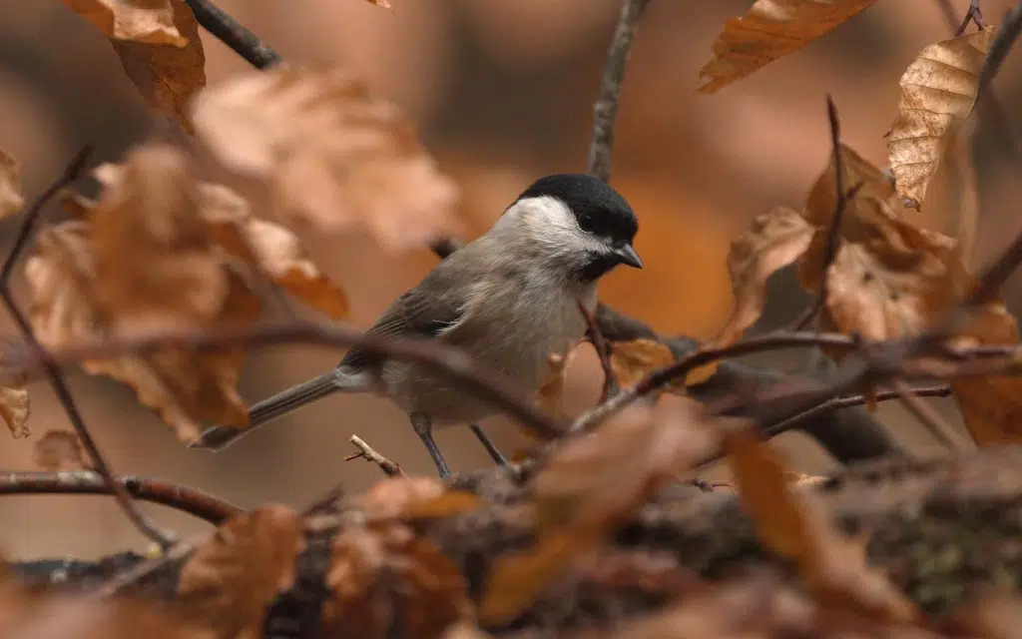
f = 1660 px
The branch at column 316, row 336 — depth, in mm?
326 mm.

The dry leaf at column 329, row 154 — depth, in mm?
351 mm.

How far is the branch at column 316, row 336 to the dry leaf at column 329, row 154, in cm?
4.6 cm.

